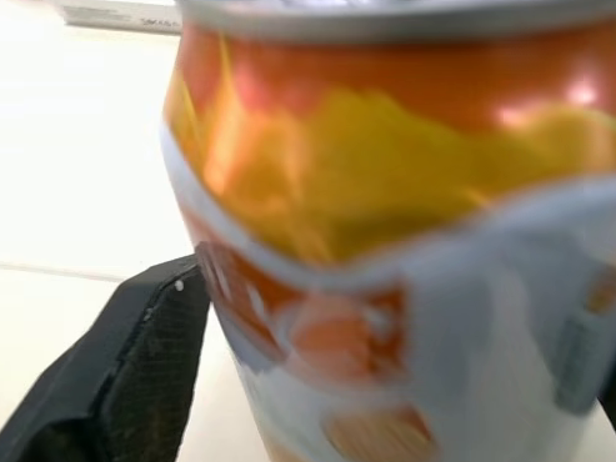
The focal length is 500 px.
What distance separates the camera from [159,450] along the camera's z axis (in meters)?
0.071

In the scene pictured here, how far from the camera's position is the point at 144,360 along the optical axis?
67mm

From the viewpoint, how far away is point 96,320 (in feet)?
0.228

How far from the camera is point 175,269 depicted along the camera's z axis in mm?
82

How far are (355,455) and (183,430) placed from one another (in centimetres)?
2.8

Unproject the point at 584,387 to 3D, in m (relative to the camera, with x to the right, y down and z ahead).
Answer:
(0.046, 0.026, 0.078)

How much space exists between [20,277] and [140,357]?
0.158 m

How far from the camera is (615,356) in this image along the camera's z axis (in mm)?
75

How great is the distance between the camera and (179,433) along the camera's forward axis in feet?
0.251

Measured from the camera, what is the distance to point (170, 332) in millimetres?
75

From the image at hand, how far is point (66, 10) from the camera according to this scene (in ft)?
1.367

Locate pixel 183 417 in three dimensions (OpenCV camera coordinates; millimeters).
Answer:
(-19, 29, 77)

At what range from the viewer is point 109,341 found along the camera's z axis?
6.6 centimetres

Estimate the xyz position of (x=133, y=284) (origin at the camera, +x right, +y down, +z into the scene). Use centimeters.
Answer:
(-2.6, 0.8, 7.6)
